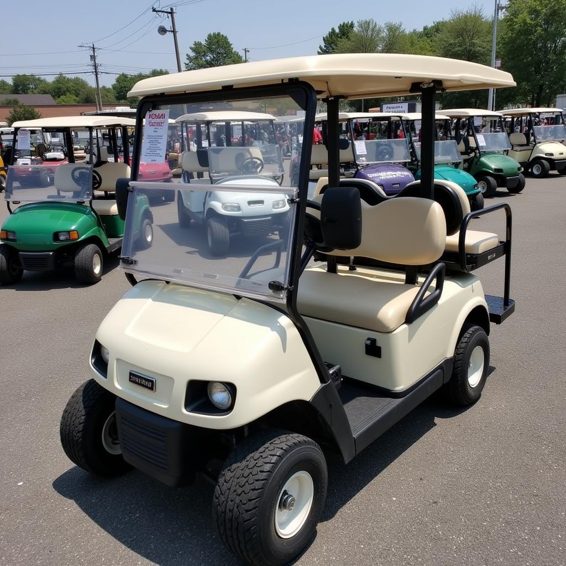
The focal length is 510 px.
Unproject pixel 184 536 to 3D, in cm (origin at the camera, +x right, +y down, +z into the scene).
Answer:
(-41, 107, 217)

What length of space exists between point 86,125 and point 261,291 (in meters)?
5.41

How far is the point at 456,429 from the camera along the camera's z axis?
9.52 ft

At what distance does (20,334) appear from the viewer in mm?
4711

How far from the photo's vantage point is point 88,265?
6.01m

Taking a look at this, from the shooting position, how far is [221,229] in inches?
81.3

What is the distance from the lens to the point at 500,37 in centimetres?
3158

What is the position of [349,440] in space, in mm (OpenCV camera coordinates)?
(278, 658, 2145)

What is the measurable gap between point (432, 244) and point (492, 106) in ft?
77.9

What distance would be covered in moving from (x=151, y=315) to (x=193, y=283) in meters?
0.21

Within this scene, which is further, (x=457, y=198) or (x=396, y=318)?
(x=457, y=198)

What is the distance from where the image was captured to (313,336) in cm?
271

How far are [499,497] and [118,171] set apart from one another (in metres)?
6.60

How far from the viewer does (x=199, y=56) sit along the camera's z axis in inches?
2707

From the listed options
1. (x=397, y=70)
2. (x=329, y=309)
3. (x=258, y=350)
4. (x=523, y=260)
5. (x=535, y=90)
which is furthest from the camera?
(x=535, y=90)

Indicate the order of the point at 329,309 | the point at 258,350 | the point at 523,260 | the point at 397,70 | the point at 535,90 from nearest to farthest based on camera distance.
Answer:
the point at 258,350 < the point at 397,70 < the point at 329,309 < the point at 523,260 < the point at 535,90

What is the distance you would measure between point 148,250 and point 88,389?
2.33 ft

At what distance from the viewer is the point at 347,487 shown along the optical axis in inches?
96.2

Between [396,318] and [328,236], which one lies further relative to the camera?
[396,318]

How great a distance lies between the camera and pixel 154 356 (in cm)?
194

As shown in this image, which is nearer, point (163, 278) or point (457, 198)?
point (163, 278)

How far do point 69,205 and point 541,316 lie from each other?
17.6 ft

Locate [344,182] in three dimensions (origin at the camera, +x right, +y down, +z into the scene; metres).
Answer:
(0.41, -0.67, 3.44)
